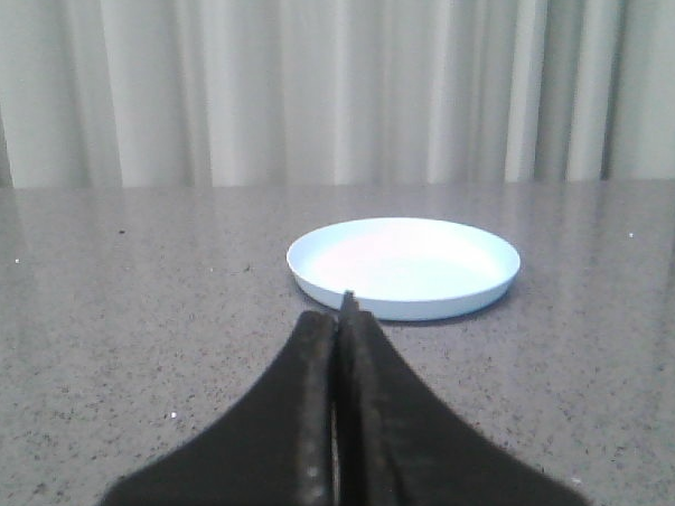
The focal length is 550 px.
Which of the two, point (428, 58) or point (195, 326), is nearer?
point (195, 326)

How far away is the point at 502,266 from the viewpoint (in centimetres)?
43.9

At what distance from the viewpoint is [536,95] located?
2.402ft

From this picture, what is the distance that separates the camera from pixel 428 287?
0.431 meters

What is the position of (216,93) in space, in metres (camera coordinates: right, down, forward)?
(-0.163, -0.215, 0.732)

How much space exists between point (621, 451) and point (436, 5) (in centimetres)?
60.1

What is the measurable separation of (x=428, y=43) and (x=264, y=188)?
29.4 cm

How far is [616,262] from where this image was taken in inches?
18.66

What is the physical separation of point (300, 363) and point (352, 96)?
2.208ft

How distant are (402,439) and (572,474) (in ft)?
0.690

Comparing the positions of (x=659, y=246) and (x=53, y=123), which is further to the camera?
(x=53, y=123)

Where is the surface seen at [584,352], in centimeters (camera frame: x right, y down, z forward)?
(15.0, 6.0, 33.8)

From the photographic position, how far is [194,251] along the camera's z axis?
1.718ft

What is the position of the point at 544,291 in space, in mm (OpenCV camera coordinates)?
(158, 29, 422)

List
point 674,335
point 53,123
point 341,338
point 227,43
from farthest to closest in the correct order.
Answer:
point 53,123
point 227,43
point 674,335
point 341,338

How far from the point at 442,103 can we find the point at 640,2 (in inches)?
11.20

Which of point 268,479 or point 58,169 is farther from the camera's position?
point 58,169

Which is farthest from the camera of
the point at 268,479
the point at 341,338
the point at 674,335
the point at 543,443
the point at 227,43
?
the point at 227,43

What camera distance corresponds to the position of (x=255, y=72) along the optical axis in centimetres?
72.6

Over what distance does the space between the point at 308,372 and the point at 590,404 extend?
0.813 feet

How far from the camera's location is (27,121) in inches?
29.52

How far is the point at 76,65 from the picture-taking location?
742mm

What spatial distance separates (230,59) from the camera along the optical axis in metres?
0.709
